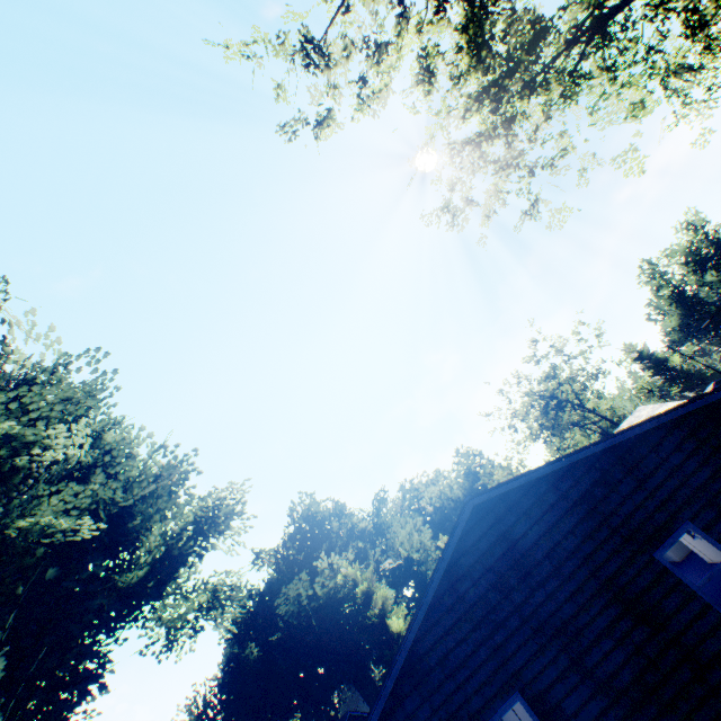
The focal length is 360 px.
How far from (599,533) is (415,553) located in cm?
3920

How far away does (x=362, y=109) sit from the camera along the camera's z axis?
13648mm

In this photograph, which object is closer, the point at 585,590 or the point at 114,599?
the point at 585,590

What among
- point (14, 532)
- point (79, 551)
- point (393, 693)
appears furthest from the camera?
point (79, 551)

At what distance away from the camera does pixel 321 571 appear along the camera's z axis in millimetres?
40000

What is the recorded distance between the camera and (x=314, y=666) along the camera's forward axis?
122 feet

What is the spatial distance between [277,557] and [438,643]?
39.7m

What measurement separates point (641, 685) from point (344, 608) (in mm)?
36664

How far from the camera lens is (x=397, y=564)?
1734 inches

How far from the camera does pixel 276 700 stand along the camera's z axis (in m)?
33.5

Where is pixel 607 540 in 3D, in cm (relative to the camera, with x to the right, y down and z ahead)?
(543, 395, 792)

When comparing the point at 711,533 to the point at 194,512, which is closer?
the point at 711,533

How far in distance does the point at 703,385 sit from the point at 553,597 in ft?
332

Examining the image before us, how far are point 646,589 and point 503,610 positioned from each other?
9.45ft

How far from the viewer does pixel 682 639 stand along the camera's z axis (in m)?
6.84

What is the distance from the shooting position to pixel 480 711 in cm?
756

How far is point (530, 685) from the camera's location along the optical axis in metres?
7.42

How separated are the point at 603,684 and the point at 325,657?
37.9 m

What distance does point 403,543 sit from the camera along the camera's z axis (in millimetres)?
42781

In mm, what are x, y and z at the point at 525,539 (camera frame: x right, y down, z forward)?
(3909, 4230, 8539)

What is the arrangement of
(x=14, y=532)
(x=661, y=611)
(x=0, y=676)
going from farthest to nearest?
(x=14, y=532), (x=0, y=676), (x=661, y=611)

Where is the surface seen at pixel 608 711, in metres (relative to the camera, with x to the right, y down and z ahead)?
(4.70, 6.64, 6.82)

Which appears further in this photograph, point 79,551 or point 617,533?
point 79,551
